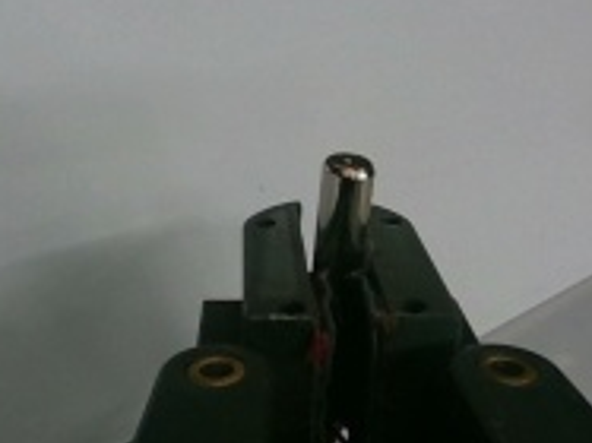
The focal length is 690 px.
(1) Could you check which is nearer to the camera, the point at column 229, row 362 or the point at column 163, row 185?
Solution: The point at column 229, row 362
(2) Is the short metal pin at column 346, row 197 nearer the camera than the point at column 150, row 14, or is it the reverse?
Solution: The short metal pin at column 346, row 197
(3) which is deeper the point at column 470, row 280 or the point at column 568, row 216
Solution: The point at column 568, row 216
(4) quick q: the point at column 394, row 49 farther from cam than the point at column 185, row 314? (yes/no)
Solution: Yes
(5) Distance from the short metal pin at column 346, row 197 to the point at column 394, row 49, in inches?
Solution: 5.1 in
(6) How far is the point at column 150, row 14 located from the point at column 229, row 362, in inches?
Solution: 4.4 in
